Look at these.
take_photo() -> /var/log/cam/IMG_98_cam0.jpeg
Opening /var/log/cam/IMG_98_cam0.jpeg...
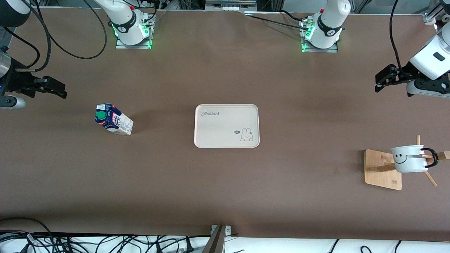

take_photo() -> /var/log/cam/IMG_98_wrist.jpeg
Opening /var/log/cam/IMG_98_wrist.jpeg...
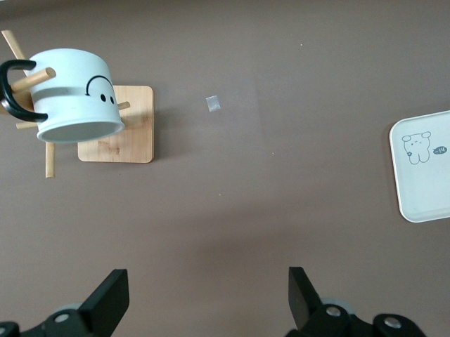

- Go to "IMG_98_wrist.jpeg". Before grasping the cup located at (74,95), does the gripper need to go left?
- Yep.
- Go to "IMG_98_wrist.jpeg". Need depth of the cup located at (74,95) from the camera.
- 0.293 metres.
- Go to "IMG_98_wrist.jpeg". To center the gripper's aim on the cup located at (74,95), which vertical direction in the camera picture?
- Up.
